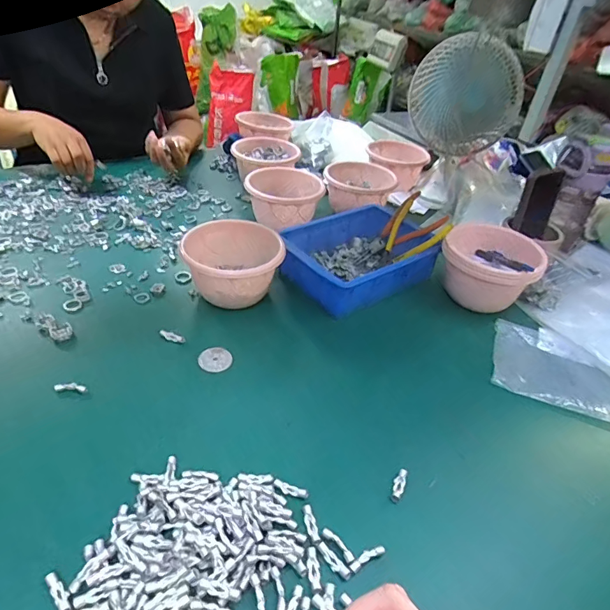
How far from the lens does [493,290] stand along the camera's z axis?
0.676m

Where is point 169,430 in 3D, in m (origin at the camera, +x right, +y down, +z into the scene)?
(-0.150, 0.139, 0.477)

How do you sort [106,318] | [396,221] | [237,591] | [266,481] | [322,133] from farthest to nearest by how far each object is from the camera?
[322,133]
[396,221]
[106,318]
[266,481]
[237,591]

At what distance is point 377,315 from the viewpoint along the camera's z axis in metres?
0.657

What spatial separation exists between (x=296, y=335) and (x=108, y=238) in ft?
1.310

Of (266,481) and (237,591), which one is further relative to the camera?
(266,481)

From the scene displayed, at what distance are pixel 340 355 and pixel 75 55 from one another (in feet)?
2.825

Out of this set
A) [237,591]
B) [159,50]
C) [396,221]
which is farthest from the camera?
[159,50]

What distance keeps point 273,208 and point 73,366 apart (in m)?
0.434

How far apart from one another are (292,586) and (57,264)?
1.954 feet

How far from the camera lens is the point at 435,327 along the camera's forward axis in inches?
25.39

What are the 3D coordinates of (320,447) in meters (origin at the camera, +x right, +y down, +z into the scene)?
(0.018, 0.162, 0.493)

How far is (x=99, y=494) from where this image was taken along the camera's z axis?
1.353 feet

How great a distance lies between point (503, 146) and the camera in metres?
1.063

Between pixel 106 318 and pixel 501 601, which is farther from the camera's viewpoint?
pixel 106 318

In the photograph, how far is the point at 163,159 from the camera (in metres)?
0.890

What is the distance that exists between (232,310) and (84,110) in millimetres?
671

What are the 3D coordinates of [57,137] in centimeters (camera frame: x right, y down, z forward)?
(-47.0, -31.6, 82.1)

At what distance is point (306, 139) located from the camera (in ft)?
3.749

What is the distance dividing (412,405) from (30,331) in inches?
20.06

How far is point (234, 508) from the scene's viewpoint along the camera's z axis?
398mm

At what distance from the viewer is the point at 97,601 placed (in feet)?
1.123

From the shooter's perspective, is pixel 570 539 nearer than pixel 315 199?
Yes
